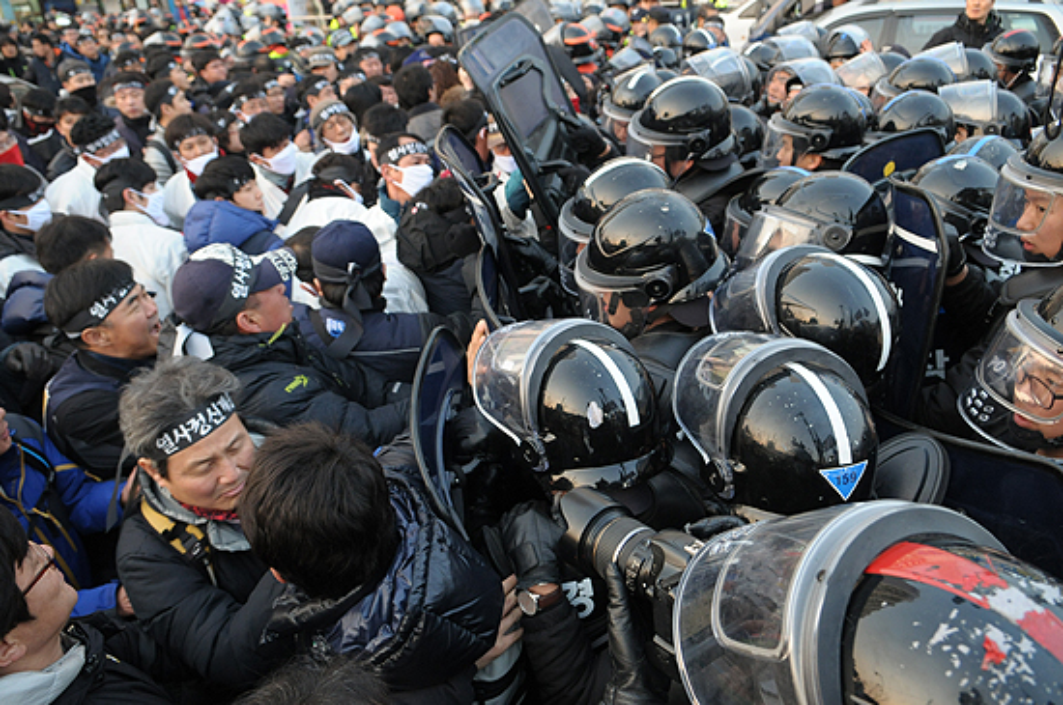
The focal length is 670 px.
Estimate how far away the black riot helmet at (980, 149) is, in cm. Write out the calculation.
Opposite edges: (947, 153), (1017, 150)
Real span ≈ 37.4 cm
Span in pixels = √((1017 - 947)² + (153 - 150)²) = 70 px
Distance = focal length × real span / span in pixels = 670 × 37.4 / 70 = 358.0 cm
